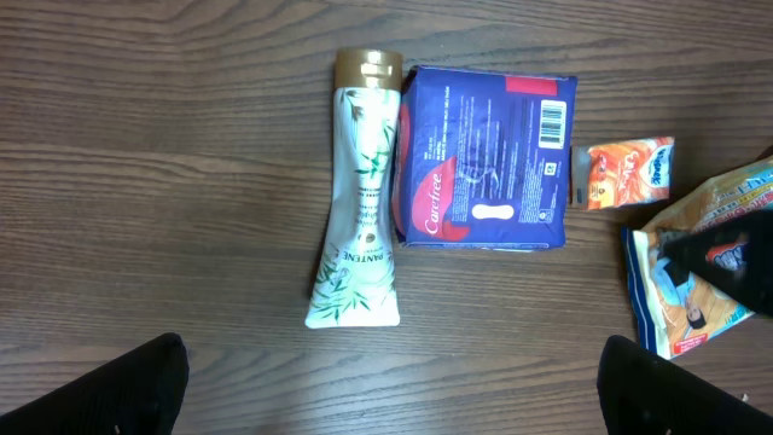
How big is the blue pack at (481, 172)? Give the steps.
Real span ≈ 12.0 cm
Opposite edges: (476, 247), (489, 72)
Span in the image = √((489 - 476)² + (247 - 72)²) = 175 px
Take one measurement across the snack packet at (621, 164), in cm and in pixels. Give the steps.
Real span ≈ 4.9 cm
Opposite edges: (619, 143), (627, 203)
Span in the image = √((627 - 619)² + (203 - 143)²) = 61 px
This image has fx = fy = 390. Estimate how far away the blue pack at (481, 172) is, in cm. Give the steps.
Distance from the camera = focal length × real span / span in the image = 390 × 12.0 / 175 = 26.7 cm
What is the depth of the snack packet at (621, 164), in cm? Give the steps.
Distance from the camera = focal length × real span / span in the image = 390 × 4.9 / 61 = 31.3 cm
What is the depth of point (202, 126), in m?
0.301
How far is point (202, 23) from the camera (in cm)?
29.0
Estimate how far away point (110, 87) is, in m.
0.291
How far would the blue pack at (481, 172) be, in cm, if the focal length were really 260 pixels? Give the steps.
Distance from the camera = focal length × real span / span in the image = 260 × 12.0 / 175 = 17.8 cm
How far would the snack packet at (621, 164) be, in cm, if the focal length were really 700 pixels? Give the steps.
Distance from the camera = focal length × real span / span in the image = 700 × 4.9 / 61 = 56.2 cm
